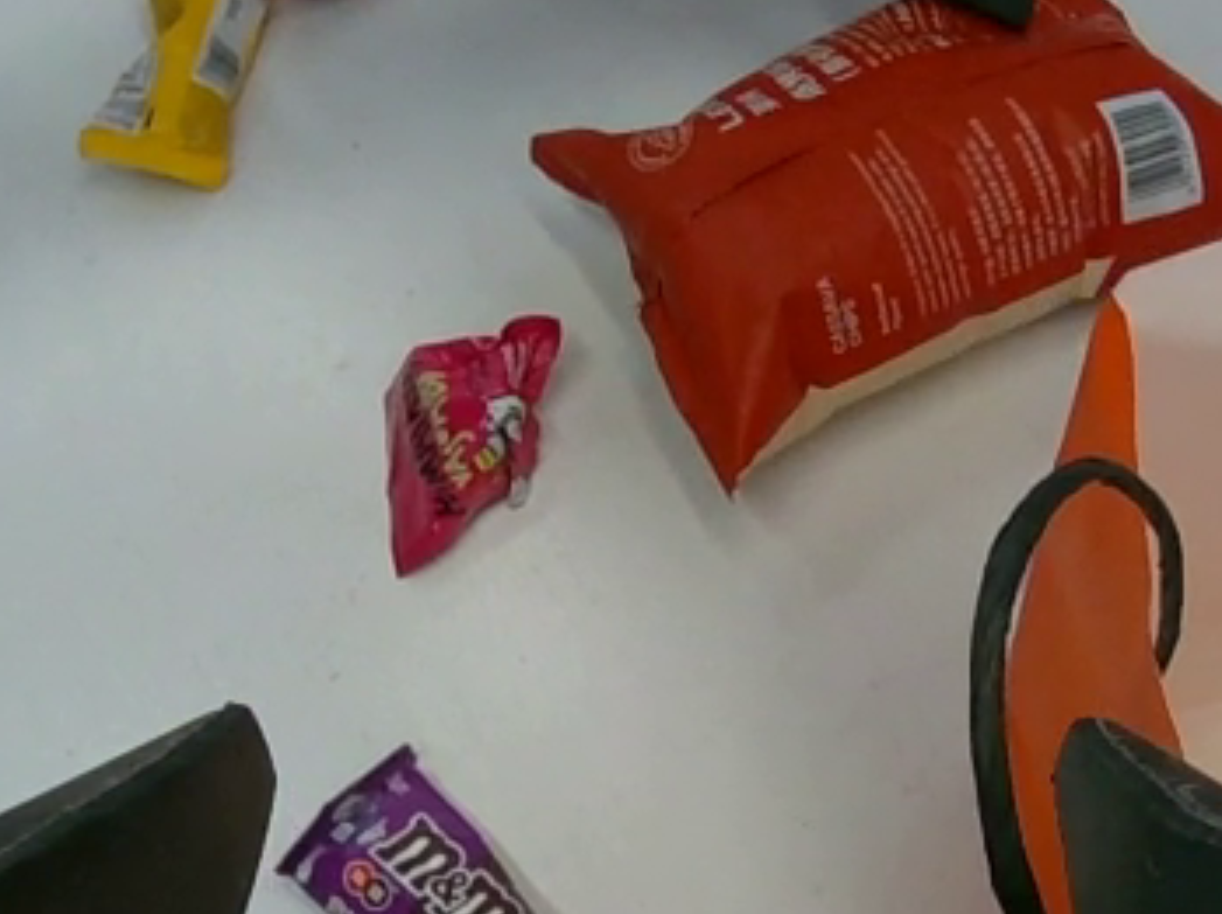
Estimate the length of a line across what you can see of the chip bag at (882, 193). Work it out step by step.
Real span ≈ 21.9 cm
Edges: (642, 310), (1159, 60)
Span in the image = √((1159 - 642)² + (310 - 60)²) = 574 px
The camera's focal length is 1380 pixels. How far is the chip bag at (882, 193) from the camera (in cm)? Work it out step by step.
Depth = focal length · real span / span in the image = 1380 · 21.9 / 574 = 52.7 cm
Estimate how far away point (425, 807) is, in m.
0.483
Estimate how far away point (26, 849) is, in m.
0.101
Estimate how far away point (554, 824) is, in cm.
48.9
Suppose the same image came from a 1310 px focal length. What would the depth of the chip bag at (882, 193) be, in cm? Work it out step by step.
Depth = focal length · real span / span in the image = 1310 · 21.9 / 574 = 50.0 cm
